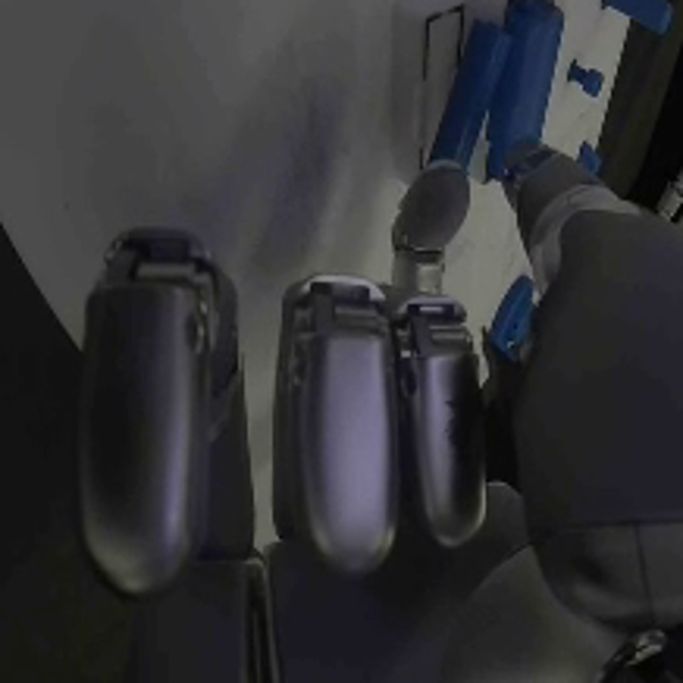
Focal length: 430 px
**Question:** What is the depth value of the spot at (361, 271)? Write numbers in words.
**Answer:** seventeen centimetres

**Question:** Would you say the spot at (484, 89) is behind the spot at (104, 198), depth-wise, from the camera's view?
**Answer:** yes

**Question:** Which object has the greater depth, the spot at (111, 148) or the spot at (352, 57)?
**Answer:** the spot at (352, 57)

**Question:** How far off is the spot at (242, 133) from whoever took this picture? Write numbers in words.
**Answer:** eleven centimetres

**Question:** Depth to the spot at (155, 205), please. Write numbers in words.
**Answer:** ten centimetres

